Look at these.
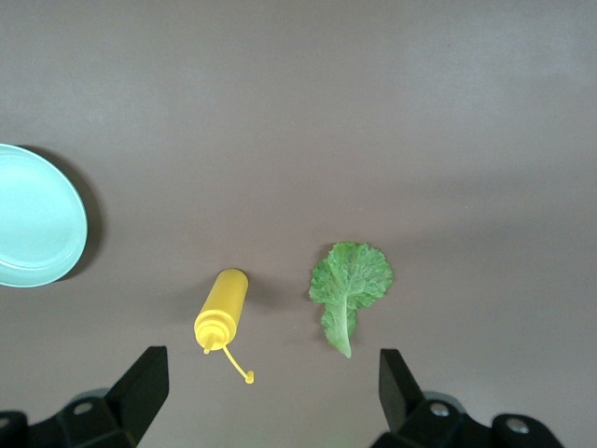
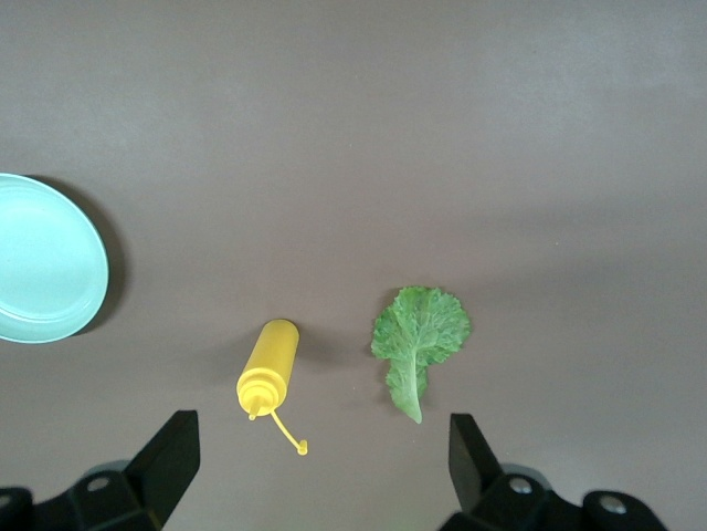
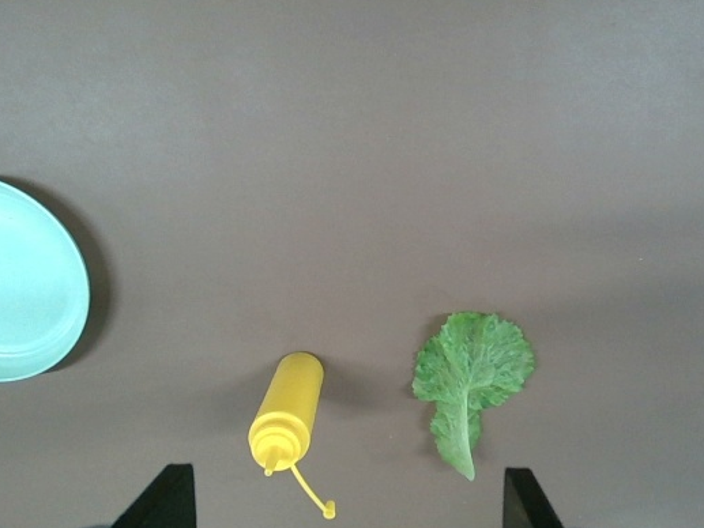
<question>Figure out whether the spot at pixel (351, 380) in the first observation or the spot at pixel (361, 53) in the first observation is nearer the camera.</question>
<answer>The spot at pixel (361, 53) in the first observation.</answer>
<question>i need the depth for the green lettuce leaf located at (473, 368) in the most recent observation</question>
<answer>513 millimetres.</answer>
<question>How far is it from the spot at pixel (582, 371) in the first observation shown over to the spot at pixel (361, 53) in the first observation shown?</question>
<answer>627 millimetres.</answer>
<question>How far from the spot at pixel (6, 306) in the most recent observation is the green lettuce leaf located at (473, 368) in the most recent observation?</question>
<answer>459 millimetres.</answer>
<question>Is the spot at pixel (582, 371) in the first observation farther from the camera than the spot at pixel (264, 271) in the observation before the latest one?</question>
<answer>Yes.</answer>
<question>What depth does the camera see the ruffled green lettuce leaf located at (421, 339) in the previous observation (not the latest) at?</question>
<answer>524 millimetres.</answer>
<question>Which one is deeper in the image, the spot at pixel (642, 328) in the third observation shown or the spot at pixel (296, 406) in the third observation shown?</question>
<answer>The spot at pixel (642, 328) in the third observation shown.</answer>
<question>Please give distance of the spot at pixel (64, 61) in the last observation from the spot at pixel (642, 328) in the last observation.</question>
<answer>602 millimetres.</answer>
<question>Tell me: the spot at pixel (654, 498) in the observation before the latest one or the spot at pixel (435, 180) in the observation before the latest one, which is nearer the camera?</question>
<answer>The spot at pixel (435, 180) in the observation before the latest one.</answer>
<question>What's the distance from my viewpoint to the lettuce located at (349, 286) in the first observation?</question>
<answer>524 millimetres.</answer>
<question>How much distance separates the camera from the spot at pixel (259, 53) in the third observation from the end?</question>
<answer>460 millimetres.</answer>
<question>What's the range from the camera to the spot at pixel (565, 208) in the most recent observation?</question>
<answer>496 millimetres.</answer>
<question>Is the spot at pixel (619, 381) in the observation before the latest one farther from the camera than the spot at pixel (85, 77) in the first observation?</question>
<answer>Yes.</answer>
